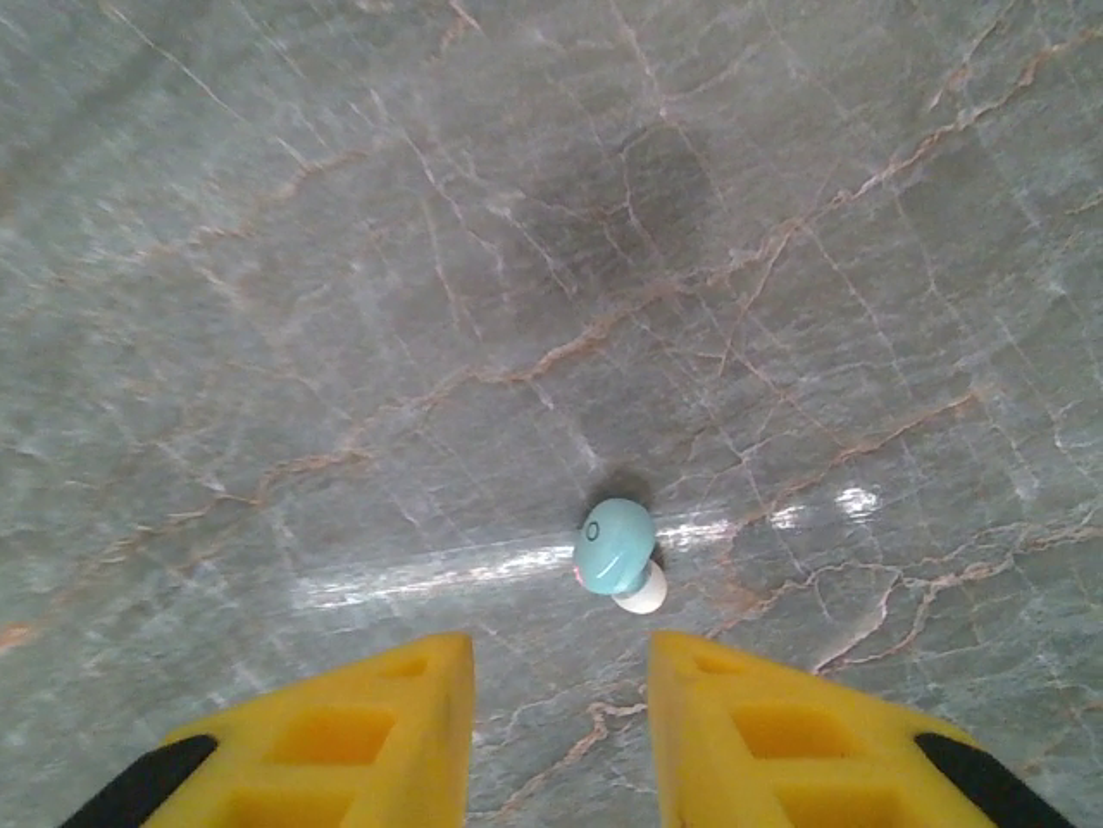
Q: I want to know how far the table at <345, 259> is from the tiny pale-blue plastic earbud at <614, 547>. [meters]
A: Somewhere around 0.082 m.
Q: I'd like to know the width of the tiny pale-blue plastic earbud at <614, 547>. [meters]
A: 0.016 m or so.
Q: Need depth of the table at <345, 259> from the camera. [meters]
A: About 0.140 m from the camera.
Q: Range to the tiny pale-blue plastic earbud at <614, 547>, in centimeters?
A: Approximately 14.0 cm.
